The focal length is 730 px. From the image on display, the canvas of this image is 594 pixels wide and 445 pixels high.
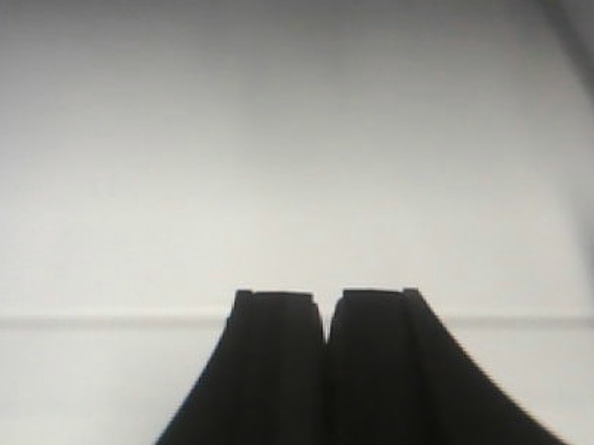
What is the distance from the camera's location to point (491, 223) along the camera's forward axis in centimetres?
27.1

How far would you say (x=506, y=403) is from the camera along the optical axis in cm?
8.5

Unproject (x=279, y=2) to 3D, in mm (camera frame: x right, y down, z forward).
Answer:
(-10, -121, 391)

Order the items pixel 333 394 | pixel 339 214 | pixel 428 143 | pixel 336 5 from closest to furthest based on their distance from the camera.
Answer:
1. pixel 333 394
2. pixel 339 214
3. pixel 428 143
4. pixel 336 5

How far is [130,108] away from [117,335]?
0.393ft

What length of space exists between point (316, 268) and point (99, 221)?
7.9cm

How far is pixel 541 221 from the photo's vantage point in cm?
27.2

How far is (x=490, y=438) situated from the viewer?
7.6cm

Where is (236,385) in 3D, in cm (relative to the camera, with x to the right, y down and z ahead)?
(-0.7, 1.9, 9.0)

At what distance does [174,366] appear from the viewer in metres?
0.22

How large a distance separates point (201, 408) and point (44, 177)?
213 mm

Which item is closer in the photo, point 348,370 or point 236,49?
point 348,370

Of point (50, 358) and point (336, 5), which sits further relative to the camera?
point (336, 5)

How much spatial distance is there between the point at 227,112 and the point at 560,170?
14.2 centimetres

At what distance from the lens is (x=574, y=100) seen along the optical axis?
0.33 meters

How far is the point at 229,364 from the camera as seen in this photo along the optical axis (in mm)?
94

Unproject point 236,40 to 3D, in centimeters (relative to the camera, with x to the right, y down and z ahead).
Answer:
(-3.0, -9.1, 35.9)

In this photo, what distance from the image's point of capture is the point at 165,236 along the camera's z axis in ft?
0.85

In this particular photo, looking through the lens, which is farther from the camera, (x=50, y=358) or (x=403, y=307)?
(x=50, y=358)

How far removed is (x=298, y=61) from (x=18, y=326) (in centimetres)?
18.1

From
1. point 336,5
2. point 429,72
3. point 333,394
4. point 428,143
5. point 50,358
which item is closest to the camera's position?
point 333,394

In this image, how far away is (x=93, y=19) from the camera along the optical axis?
1.202 feet
